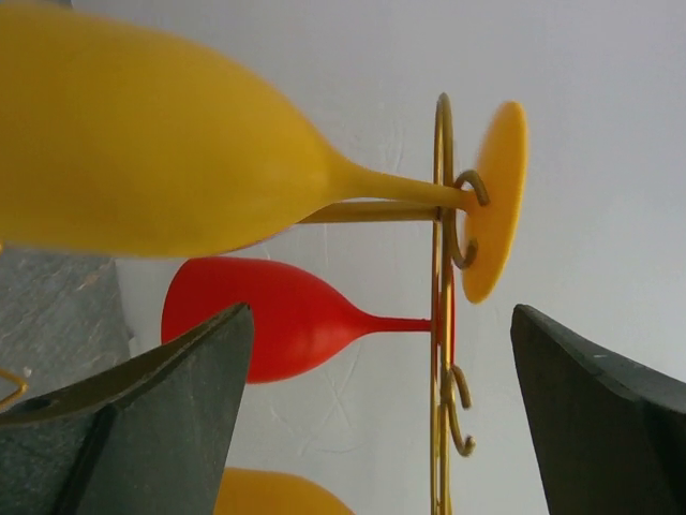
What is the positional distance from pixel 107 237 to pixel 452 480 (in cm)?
62.5

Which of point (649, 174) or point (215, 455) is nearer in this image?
point (215, 455)

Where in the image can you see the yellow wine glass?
(143, 140)

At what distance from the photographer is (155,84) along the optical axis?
130 mm

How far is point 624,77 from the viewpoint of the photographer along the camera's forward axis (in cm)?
50.0

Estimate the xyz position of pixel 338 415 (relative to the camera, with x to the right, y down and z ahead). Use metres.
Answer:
(-0.005, 0.211, 0.621)

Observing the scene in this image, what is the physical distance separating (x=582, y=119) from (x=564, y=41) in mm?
90

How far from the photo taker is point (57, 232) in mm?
134

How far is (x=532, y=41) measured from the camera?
1.653ft

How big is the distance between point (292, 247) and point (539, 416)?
0.48 metres

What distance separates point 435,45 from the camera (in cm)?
51.5

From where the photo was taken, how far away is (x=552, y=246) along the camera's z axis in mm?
549

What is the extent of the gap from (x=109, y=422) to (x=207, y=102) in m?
0.09

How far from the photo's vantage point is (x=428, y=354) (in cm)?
59.3

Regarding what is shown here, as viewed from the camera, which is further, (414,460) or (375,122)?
(414,460)

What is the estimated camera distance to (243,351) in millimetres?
143

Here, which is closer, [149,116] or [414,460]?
[149,116]

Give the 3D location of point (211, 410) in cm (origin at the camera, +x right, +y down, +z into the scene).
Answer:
(-3.2, 3.8, 11.8)
